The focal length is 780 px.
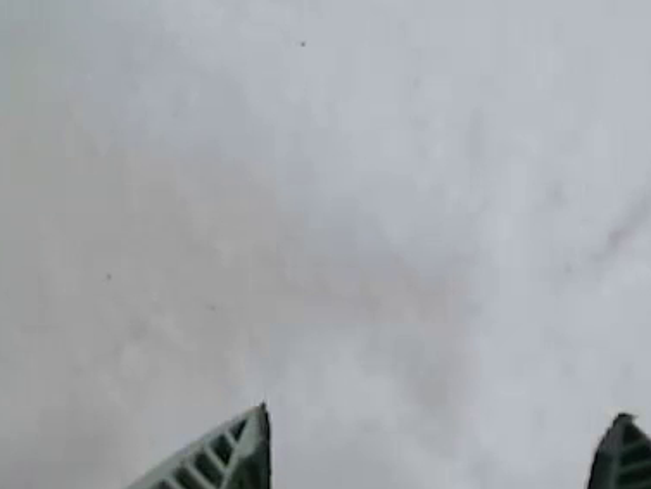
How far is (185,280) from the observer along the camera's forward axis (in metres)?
0.16

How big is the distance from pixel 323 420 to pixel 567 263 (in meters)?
0.06

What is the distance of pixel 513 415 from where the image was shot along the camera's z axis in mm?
156

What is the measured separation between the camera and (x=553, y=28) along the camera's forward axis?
167 millimetres

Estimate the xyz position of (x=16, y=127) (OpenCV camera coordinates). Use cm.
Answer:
(-6.6, -2.5, 16.9)

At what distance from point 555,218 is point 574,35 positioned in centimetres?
3.9

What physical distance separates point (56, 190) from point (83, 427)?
0.05 meters

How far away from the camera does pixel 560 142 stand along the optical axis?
164mm

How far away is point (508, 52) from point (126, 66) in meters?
0.08

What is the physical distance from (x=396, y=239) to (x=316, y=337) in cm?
2.6

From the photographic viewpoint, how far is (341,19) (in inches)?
6.65

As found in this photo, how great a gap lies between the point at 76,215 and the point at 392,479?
86mm

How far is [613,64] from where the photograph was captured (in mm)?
166

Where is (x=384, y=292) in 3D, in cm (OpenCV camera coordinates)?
(1.2, 1.0, 16.0)

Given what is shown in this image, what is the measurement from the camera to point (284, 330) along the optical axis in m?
0.16

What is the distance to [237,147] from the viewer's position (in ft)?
0.54

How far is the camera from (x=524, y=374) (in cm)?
15.7

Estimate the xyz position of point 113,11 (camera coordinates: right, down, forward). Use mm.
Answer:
(-46, -50, 171)
